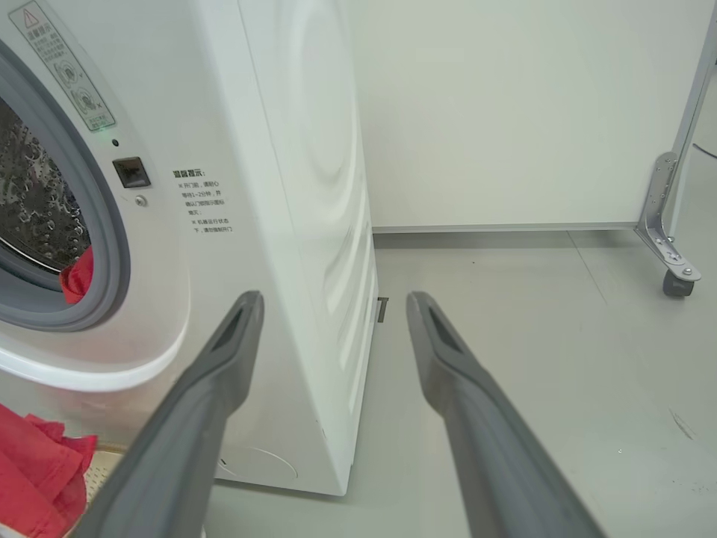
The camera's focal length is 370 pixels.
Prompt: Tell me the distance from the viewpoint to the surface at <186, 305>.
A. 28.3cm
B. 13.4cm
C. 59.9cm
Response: A. 28.3cm

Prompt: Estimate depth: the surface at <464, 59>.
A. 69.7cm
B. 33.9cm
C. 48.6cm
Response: A. 69.7cm

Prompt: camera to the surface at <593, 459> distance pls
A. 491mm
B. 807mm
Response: A. 491mm

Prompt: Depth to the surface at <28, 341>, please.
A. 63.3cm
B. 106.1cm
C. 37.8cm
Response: C. 37.8cm

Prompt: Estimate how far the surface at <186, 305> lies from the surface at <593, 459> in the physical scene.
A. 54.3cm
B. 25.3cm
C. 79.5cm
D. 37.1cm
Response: A. 54.3cm

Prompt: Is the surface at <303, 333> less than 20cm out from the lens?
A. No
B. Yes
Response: A. No

